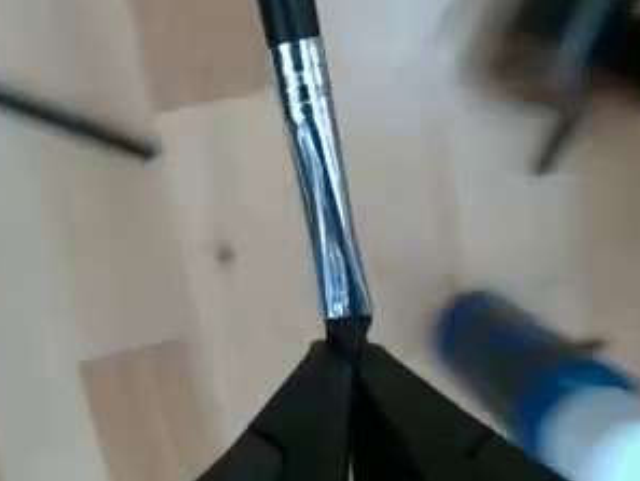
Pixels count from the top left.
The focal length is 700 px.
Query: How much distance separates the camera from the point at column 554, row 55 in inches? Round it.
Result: 8 in
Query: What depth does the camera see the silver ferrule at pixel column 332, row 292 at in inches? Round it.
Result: 4 in
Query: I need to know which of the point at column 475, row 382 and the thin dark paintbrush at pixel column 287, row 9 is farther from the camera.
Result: the point at column 475, row 382
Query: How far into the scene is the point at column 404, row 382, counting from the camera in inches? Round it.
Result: 3 in
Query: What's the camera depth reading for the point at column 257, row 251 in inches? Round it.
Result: 9 in
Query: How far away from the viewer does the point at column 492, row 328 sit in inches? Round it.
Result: 9 in
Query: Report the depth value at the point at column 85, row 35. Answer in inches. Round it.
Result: 8 in
